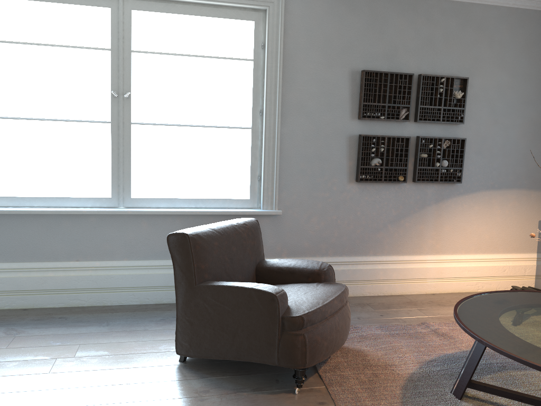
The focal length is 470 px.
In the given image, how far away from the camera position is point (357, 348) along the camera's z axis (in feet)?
9.93

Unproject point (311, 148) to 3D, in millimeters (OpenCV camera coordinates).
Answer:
(352, -443, 4022)

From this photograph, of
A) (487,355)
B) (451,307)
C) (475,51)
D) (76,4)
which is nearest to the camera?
(487,355)

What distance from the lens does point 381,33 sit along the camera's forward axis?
404cm

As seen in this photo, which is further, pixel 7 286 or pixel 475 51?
pixel 475 51

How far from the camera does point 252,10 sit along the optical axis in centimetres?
385

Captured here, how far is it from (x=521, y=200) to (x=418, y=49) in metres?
1.78

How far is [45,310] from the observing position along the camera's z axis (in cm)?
361

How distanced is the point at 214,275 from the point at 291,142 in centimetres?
160

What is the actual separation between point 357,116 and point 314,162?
22.0 inches

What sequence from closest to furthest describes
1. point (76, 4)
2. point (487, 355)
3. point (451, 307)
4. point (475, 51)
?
1. point (487, 355)
2. point (76, 4)
3. point (451, 307)
4. point (475, 51)

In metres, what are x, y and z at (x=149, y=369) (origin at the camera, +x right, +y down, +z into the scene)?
(-0.70, 0.97, 2.69)

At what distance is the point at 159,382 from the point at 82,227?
164 cm

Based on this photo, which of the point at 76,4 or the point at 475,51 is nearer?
the point at 76,4

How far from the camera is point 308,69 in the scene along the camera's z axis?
12.9ft

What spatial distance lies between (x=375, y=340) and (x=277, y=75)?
2.19m

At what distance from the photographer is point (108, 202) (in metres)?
3.75

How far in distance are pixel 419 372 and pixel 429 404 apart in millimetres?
351

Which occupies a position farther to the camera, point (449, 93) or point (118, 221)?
point (449, 93)

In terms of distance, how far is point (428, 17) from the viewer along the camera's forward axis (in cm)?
412

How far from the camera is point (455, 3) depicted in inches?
164

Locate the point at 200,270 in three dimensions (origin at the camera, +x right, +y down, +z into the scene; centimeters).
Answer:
(-40, 41, 269)

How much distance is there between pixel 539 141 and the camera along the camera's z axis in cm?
449
